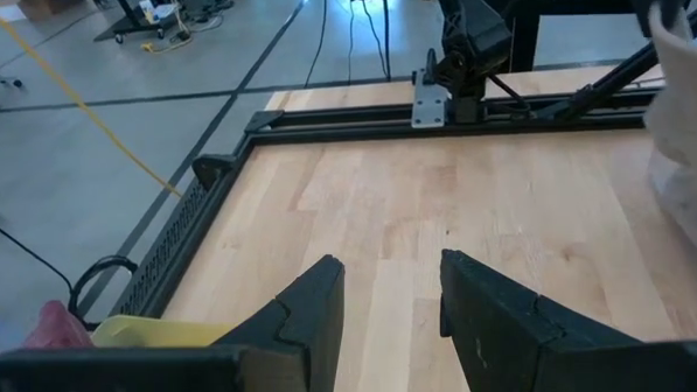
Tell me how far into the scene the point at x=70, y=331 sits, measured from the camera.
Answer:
About 28.2 centimetres
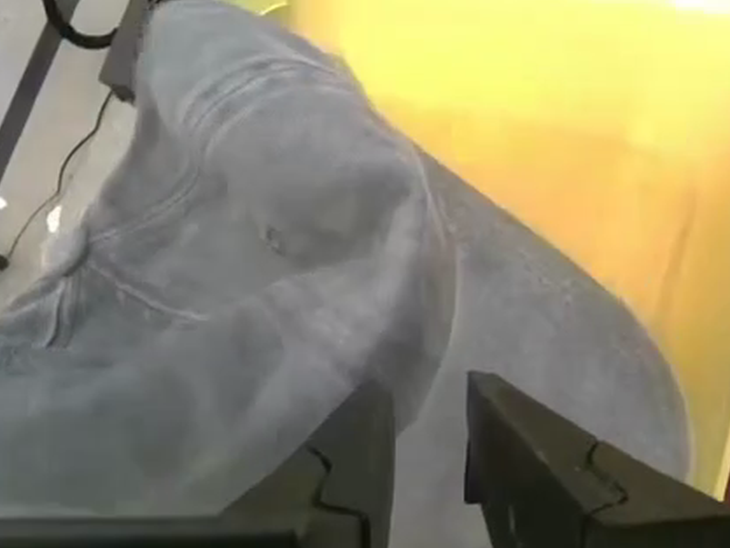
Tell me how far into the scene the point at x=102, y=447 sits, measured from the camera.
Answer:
About 13.3 centimetres
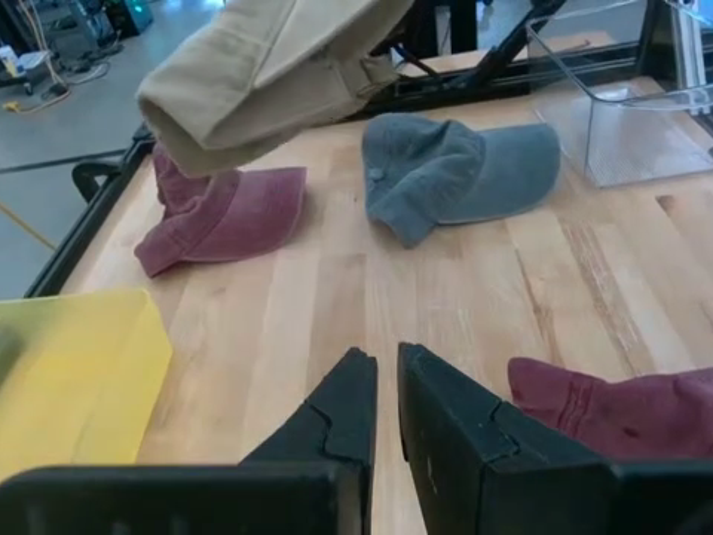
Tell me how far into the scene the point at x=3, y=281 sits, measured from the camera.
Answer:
About 201.5 centimetres
